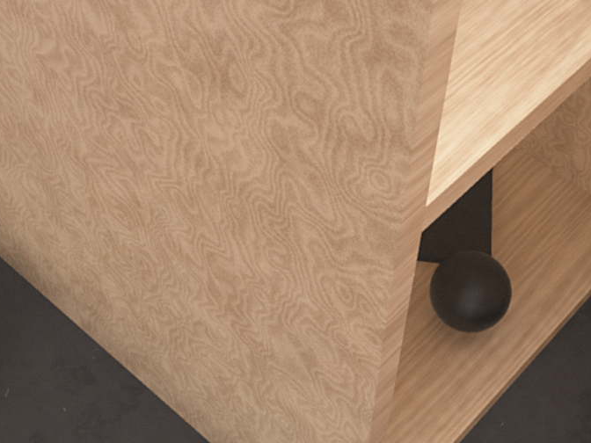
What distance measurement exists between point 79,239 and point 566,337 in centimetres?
26.6

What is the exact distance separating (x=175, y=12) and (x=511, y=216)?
34.2 cm

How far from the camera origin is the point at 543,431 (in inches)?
20.12

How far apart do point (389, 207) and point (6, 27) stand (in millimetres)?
185

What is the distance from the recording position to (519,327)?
53.7 centimetres

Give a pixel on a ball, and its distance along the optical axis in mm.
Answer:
(470, 291), 504 mm

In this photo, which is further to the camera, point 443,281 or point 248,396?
point 443,281

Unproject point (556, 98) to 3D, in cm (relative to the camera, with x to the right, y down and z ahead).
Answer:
(8.2, -3.9, 31.5)

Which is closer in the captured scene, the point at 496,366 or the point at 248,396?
the point at 248,396

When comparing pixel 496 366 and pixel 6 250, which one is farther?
pixel 6 250

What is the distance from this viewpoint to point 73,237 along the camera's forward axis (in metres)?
0.47

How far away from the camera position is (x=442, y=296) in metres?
0.51

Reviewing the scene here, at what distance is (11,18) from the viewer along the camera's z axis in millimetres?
371

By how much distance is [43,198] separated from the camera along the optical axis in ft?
1.52

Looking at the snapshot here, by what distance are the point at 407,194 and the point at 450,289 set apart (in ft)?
0.83

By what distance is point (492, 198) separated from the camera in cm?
59.4

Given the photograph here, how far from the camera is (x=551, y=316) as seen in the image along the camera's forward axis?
54.1 centimetres

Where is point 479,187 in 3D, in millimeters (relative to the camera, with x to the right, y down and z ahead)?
(108, -20, 591)
